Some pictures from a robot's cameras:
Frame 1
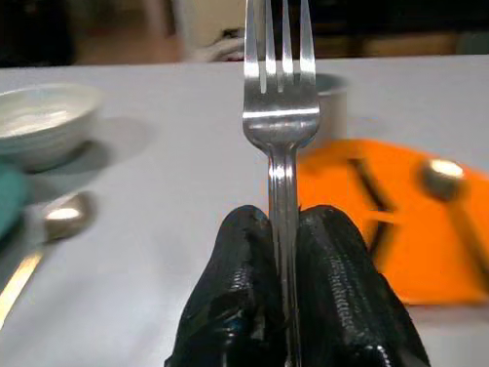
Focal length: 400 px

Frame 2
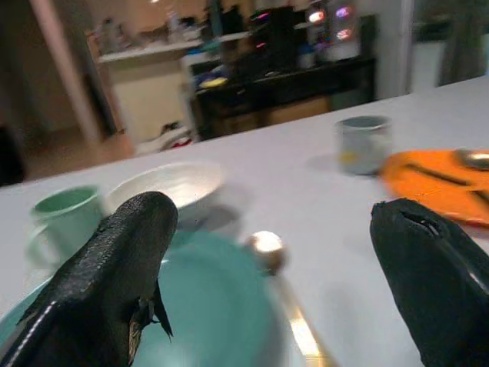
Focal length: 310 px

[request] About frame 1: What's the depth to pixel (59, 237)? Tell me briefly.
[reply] The distance between the lens and pixel (59, 237) is 13.4 inches.
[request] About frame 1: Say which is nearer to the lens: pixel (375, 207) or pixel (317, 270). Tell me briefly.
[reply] Comparing pixel (375, 207) and pixel (317, 270), the smaller distance from the camera belongs to pixel (317, 270).
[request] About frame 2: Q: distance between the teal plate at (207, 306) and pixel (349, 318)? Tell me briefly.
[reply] Taking depth into account, the teal plate at (207, 306) and pixel (349, 318) are 4.8 inches apart.
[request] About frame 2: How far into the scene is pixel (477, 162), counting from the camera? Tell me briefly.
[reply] From where the picture was taken, pixel (477, 162) is about 17.1 inches away.
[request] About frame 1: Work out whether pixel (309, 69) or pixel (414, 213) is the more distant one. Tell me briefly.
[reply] Between pixel (414, 213) and pixel (309, 69), the one that lies farther from the camera is pixel (414, 213).
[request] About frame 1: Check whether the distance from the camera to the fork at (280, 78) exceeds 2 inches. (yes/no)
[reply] yes
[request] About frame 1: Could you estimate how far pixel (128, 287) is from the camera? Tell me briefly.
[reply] The estimated depth of pixel (128, 287) from the camera is 11.3 inches.
